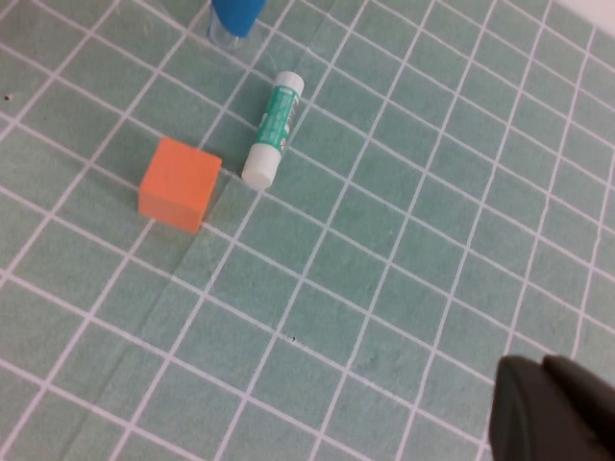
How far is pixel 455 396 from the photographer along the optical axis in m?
0.371

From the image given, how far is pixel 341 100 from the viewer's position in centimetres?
42.7

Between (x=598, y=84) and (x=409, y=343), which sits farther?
(x=598, y=84)

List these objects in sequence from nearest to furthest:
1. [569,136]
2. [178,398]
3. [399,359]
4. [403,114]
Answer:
[178,398], [399,359], [403,114], [569,136]

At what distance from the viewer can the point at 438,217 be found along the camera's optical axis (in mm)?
417

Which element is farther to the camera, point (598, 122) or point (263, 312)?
point (598, 122)

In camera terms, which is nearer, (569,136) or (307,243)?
(307,243)

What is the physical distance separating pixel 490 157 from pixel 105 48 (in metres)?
0.290

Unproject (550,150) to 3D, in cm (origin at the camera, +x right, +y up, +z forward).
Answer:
(20.2, 7.2, 47.5)

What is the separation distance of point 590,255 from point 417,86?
0.186m

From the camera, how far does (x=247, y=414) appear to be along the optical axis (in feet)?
1.074

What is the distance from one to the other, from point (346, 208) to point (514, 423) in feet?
0.991

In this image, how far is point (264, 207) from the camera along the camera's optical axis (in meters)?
0.376

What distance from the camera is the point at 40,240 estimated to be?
326mm

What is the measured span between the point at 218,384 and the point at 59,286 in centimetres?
10.3

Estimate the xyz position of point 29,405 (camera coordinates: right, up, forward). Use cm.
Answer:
(-13.8, -8.5, 29.7)

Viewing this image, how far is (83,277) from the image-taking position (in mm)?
326

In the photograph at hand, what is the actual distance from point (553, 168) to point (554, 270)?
0.292 ft

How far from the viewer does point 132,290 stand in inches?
13.05

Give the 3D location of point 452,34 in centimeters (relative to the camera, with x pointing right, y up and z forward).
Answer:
(12.6, 17.1, 48.8)

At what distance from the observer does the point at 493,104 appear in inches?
18.66

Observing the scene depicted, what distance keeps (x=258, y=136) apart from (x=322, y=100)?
7.3 cm

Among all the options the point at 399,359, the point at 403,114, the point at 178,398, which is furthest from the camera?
the point at 403,114
